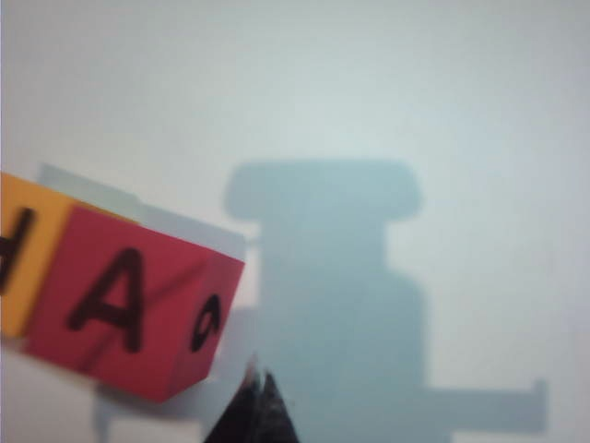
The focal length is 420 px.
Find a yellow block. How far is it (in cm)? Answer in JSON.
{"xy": [52, 207], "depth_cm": 14.4}
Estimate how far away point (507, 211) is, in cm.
17.8
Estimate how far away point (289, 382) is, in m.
0.177
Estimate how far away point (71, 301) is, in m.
0.139
